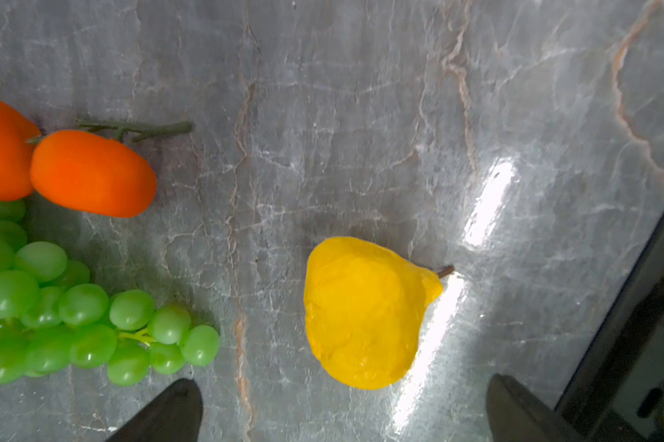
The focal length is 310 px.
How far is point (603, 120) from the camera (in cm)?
12.9
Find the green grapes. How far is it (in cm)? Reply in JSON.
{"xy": [8, 295], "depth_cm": 12.7}
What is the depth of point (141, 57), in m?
0.14
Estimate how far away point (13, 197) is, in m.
0.14
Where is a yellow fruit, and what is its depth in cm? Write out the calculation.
Location: (365, 315)
Opposite edges: (304, 290), (418, 338)
Size in the image = sqrt((418 - 304)**2 + (338 - 290)**2) = 124 px
True size ~ 4.6 cm
Depth = focal length * true size / size in the image = 310 * 4.6 / 124 = 11.5 cm
